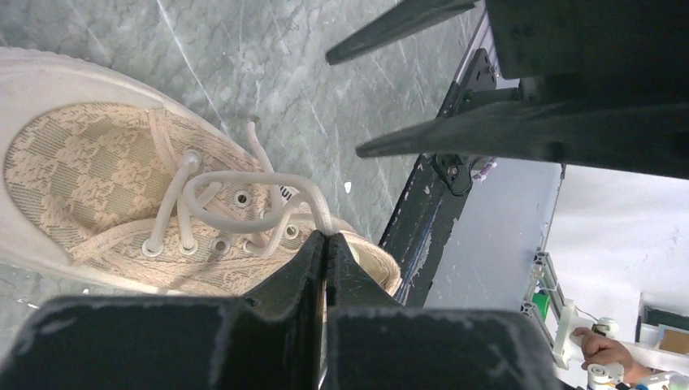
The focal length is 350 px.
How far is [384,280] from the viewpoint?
0.24 meters

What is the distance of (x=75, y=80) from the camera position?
0.438ft

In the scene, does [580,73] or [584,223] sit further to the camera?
[584,223]

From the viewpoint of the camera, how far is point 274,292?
0.08 meters

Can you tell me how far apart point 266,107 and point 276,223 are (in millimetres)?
112

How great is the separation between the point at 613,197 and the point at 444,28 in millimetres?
1184

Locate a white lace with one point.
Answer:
(244, 181)

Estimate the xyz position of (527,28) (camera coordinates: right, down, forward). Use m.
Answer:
(0.073, -0.067, 0.138)

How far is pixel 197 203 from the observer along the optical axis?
161mm

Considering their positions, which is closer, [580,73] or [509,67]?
[580,73]

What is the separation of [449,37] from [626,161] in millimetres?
374

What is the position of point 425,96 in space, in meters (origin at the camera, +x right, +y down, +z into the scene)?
(0.093, -0.115, 0.397)

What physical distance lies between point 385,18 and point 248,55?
0.450 feet

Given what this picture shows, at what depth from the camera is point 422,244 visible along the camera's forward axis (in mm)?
411

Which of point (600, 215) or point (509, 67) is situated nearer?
point (509, 67)

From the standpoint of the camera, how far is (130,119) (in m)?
0.15

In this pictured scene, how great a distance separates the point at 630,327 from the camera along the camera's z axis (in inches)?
75.47

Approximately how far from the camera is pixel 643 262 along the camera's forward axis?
1587mm
